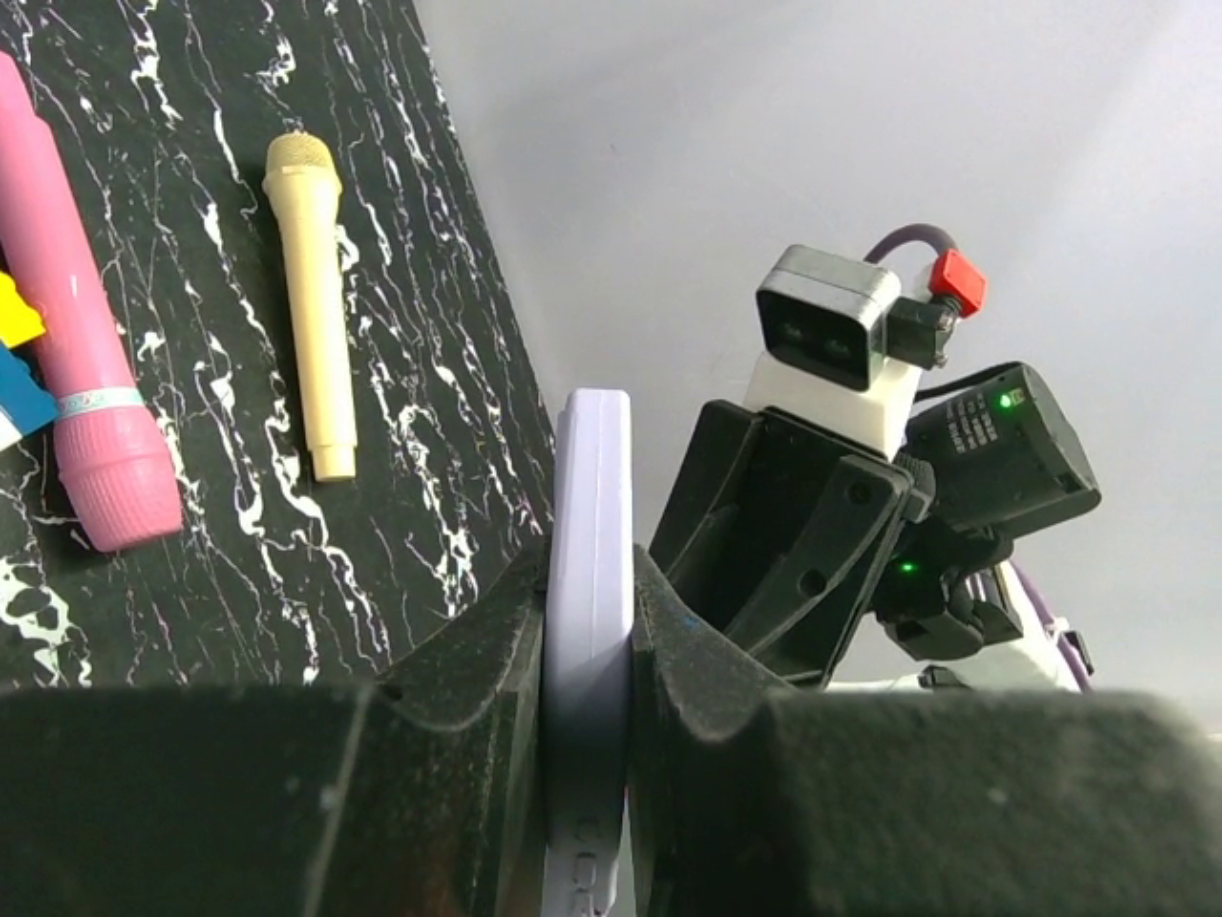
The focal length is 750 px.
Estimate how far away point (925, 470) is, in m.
0.297
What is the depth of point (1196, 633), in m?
0.706
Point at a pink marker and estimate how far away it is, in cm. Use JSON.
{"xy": [69, 344], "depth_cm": 32.6}
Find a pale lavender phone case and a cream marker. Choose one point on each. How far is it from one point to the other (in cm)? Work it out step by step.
Pale lavender phone case: pixel (589, 535), depth ≈ 11.4 cm
Cream marker: pixel (316, 306), depth ≈ 48.4 cm
Gap in the image plane ≈ 21.4 cm
Depth gap = 48.4 − 11.4 = 37.0 cm
Total distance = √(gap in the image plane² + depth gap²) = √(21.4² + 37.0²) = 42.7 cm
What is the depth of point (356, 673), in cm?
48.0
